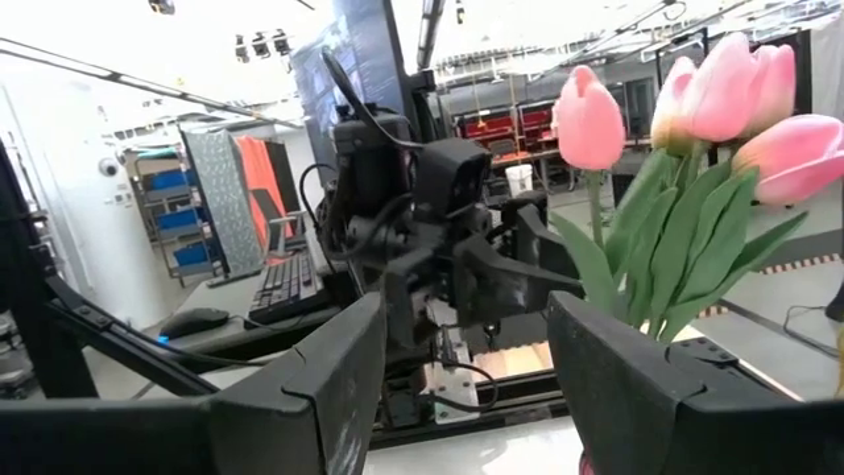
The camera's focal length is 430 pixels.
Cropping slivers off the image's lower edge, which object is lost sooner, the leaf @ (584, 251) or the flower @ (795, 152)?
the leaf

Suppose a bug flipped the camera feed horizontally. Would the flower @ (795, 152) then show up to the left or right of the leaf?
left

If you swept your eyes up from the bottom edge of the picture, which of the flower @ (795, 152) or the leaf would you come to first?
the leaf

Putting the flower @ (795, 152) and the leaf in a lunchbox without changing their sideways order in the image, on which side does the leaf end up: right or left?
left

